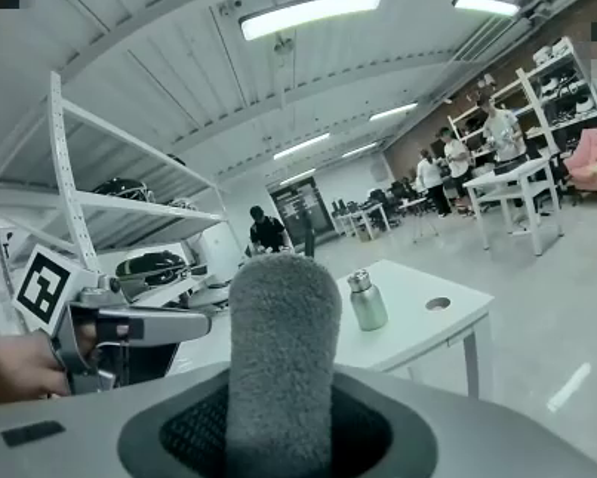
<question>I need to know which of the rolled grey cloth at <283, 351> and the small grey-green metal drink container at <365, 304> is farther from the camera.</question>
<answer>Looks like the small grey-green metal drink container.</answer>
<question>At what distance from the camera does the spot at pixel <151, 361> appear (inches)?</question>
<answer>7.3 in.</answer>
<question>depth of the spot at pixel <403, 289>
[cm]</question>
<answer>Around 64.0 cm.</answer>
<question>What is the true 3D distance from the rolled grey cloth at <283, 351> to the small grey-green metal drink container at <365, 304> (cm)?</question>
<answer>Approximately 47.2 cm.</answer>
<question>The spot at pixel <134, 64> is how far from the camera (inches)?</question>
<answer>The spot at pixel <134, 64> sits about 53.6 in away.</answer>
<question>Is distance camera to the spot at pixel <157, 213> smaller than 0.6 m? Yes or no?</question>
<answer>no</answer>
